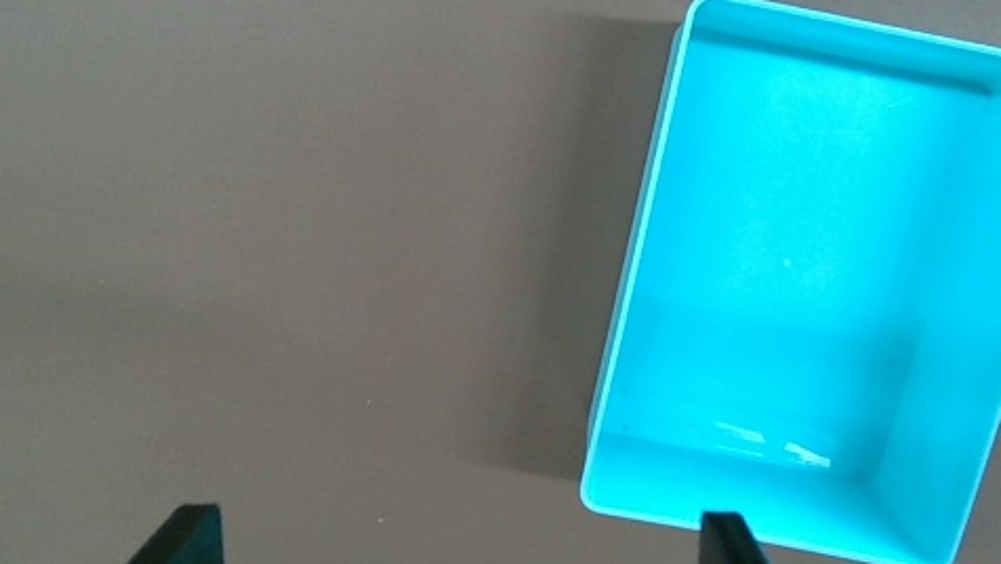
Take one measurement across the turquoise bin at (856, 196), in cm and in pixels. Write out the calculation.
Actual size: about 31.9 cm
Opposite edges: (783, 544), (898, 30)
Apparent size = sqrt((898 - 783)^2 + (544 - 30)^2) = 527 px
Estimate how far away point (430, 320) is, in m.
0.596
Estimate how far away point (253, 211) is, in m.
0.585
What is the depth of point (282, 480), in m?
0.625
